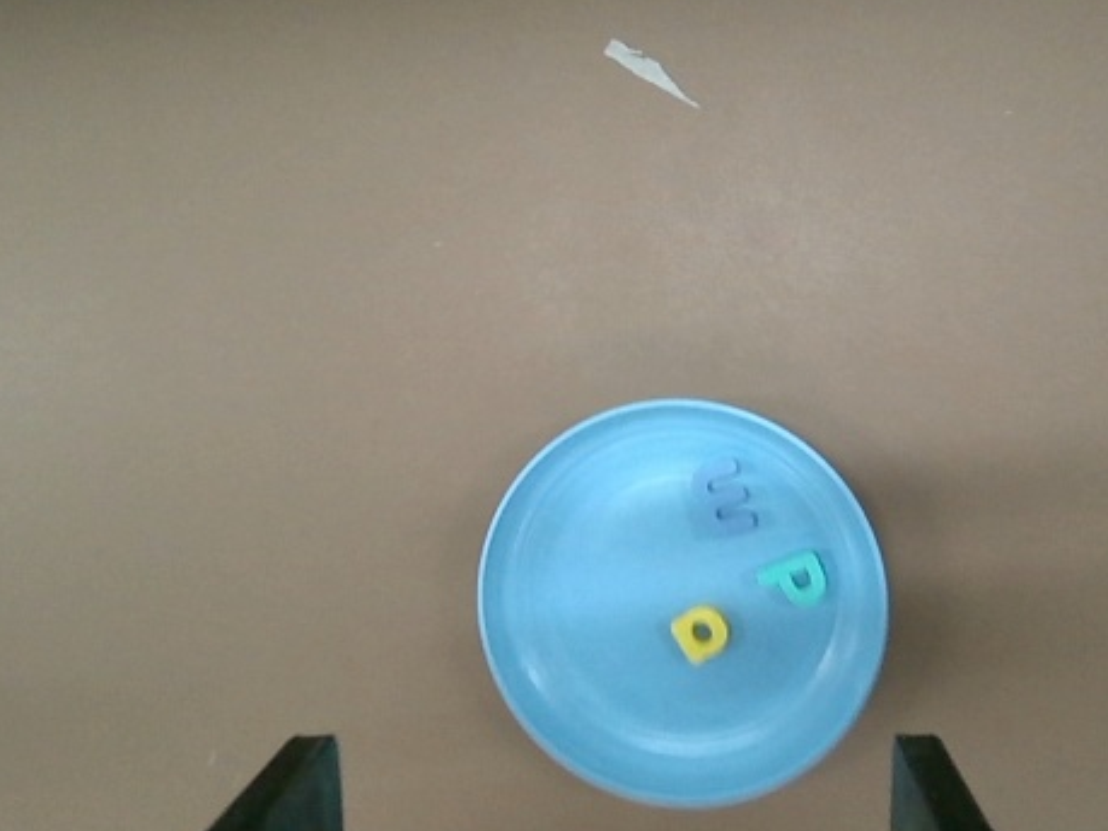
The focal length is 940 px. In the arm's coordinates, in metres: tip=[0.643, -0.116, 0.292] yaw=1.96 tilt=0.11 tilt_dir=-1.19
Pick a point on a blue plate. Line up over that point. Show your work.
Blue plate: at (573, 658)
Where the gripper would land: (723, 476)
Error right in the picture ≈ -0.077 m
Error up in the picture ≈ -0.092 m
Picture right, in the arm's axes = (cos(yaw), sin(yaw)) = (cos(1.96), sin(1.96)) = (-0.379, 0.925)
Picture up, in the arm's axes = (-sin(yaw), cos(yaw)) = (-0.925, -0.379)
Move = error right × picture right + error up × picture up = -0.077 × (-0.379, 0.925) + (-0.092) × (-0.925, -0.379) = (0.114, -0.036) m
Goal = tip + move = (0.643, -0.116) + (0.114, -0.036) = (0.757, -0.152) m
Distance to move = √(0.114² + (-0.036)²) = 0.120 m
Lined up to begin with (within 0.02 m)? 0.120 ≥ 0.02, so no
